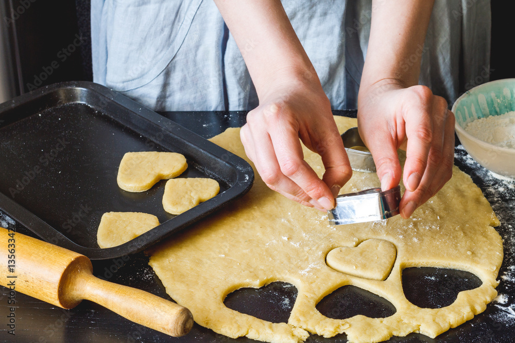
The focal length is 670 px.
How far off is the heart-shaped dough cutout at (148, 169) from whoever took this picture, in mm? approximately 614 mm
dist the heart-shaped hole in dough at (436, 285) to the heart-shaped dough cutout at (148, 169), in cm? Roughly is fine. approximately 27 cm
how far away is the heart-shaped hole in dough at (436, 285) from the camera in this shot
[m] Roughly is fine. approximately 0.53 m
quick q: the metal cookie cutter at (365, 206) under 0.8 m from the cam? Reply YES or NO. YES
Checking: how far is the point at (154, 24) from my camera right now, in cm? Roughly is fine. approximately 68 cm
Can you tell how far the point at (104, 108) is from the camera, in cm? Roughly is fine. approximately 70 cm
